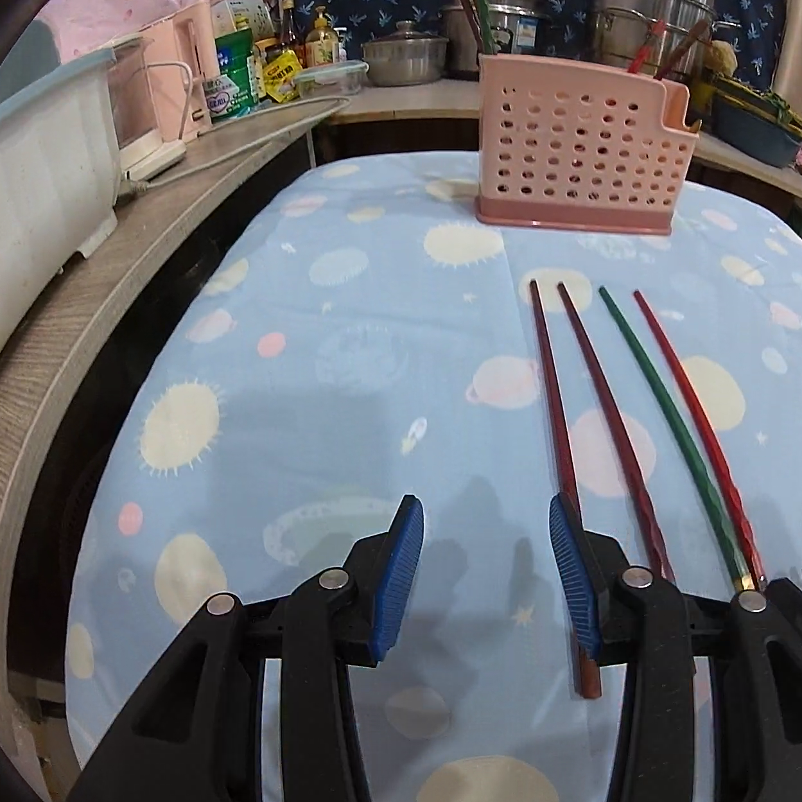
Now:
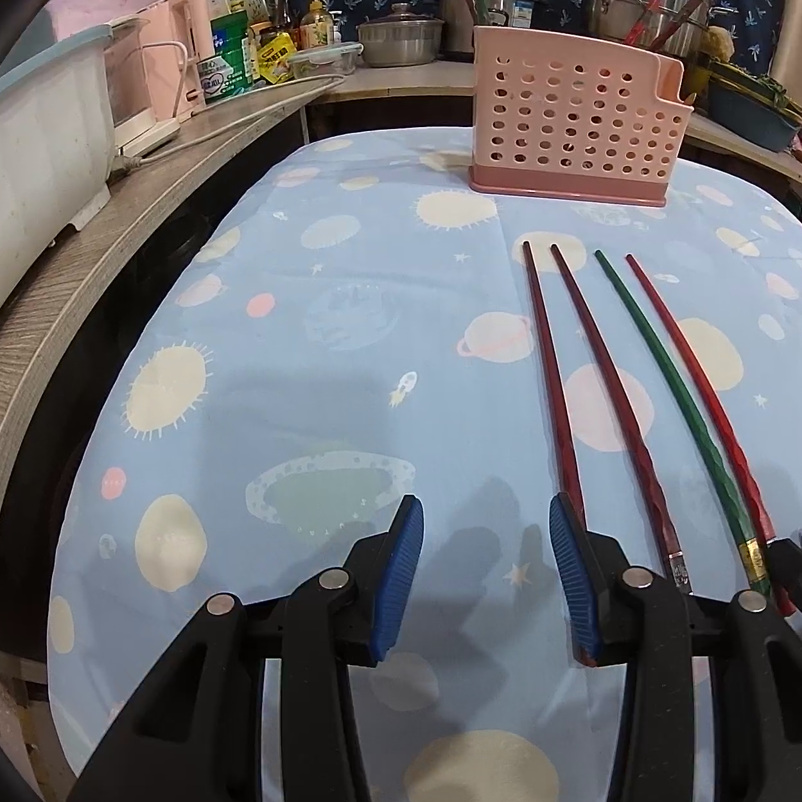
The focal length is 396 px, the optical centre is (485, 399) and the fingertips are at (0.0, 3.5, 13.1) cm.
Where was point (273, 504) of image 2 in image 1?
[290, 547]
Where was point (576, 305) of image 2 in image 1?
[582, 346]
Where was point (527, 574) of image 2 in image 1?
[532, 614]
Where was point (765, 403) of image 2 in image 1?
[766, 441]
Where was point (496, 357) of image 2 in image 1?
[504, 404]
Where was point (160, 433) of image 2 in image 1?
[176, 471]
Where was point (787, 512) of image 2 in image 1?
[779, 553]
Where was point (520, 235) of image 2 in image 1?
[527, 272]
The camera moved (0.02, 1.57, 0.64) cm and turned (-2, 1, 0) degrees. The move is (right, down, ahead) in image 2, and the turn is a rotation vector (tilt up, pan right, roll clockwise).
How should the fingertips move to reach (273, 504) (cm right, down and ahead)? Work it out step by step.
Match in image 1: (290, 547)
Lens distortion: too large to triangulate
Depth ≈ 14.5 cm
Right of the camera ≈ -8.9 cm
Down from the camera ≈ 4.4 cm
Offset = (right, down, depth) − fingertips = (-8.9, 4.4, 14.5) − (0.0, 3.5, 13.1) = (-8.9, 0.9, 1.4) cm
Is that point where the fingertips would close? no
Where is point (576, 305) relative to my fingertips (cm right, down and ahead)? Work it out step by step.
Match in image 1: (582, 346)
Lens distortion: too large to triangulate
Depth ≈ 21.9 cm
Right of the camera ≈ 5.2 cm
Down from the camera ≈ -5.4 cm
Offset = (right, down, depth) − fingertips = (5.2, -5.4, 21.9) − (0.0, 3.5, 13.1) = (5.2, -8.9, 8.8) cm
Is that point where the fingertips would close? no
